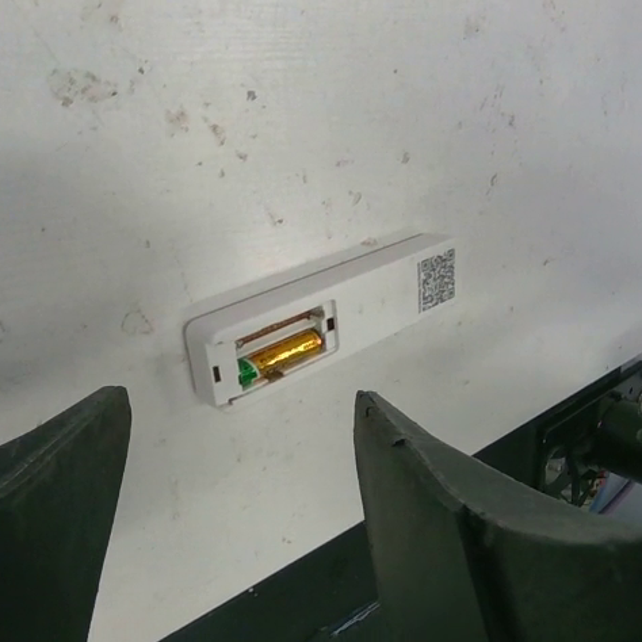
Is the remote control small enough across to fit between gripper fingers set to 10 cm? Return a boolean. true
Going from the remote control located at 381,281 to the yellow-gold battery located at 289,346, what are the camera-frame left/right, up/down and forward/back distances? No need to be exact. left by 4 cm, then down by 3 cm, then back by 2 cm
